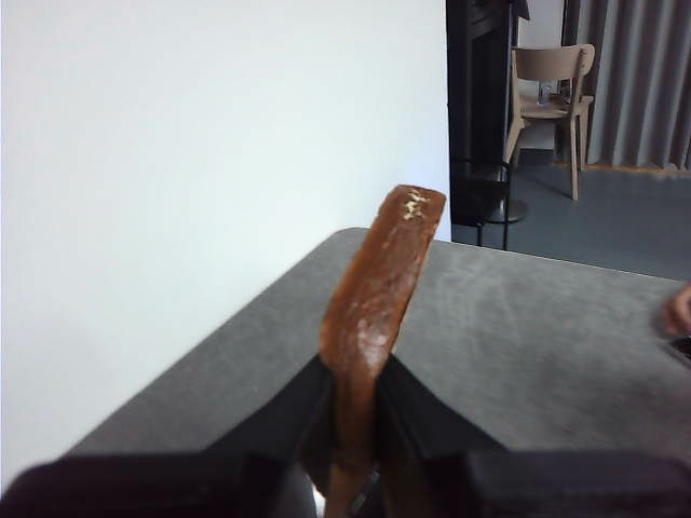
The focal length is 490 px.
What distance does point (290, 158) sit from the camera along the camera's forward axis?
0.89m

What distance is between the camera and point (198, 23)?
66.6cm

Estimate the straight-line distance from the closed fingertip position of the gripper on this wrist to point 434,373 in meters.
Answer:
0.56

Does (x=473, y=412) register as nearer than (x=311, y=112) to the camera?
Yes

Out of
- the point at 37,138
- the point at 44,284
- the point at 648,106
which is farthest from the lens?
the point at 648,106

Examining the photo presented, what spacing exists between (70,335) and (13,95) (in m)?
0.28

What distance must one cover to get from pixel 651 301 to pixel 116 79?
0.80 meters

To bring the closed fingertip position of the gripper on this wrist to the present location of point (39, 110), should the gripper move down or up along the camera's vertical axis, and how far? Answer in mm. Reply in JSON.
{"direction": "up", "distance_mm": 185}

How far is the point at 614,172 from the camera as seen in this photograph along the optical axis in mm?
3106

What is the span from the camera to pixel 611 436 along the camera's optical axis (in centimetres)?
54.8

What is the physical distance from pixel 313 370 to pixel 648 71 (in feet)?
10.72

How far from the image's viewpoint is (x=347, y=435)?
0.355 ft

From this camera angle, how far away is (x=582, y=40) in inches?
111.13

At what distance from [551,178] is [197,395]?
295.8 centimetres

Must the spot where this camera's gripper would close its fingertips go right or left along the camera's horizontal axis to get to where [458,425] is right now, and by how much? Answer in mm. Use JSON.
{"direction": "right", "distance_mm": 19}

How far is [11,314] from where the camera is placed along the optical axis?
53.4cm

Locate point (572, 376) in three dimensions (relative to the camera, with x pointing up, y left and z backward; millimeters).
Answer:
(-149, -281, -631)

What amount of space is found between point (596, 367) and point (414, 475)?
0.65 metres

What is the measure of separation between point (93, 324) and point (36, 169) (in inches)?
7.94

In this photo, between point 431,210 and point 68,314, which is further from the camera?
point 68,314

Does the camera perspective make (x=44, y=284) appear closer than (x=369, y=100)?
Yes

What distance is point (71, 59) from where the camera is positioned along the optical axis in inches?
21.16

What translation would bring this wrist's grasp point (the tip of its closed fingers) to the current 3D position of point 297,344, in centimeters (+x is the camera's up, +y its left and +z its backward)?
(-10.3, 8.5, -61.4)

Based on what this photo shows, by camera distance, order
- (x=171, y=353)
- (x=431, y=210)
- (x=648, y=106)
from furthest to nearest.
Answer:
(x=648, y=106)
(x=171, y=353)
(x=431, y=210)

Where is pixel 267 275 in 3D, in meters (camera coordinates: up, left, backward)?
(-0.029, 0.158, -0.900)

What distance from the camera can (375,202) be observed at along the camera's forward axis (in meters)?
1.20

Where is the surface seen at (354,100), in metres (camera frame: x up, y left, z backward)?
(0.333, -0.003, -1.026)
